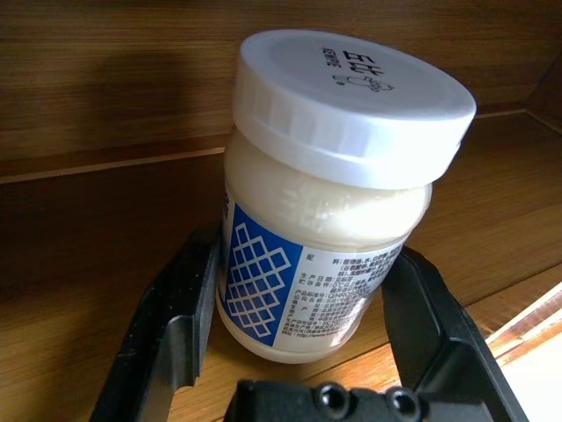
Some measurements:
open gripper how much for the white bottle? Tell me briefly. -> The span of the white bottle from edge to edge is 4.6 cm.
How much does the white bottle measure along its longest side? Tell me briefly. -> Based on the photo, the length of the white bottle is estimated at 9.4 cm.
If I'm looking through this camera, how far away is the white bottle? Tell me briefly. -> The distance between the lens and the white bottle is 5.8 cm.
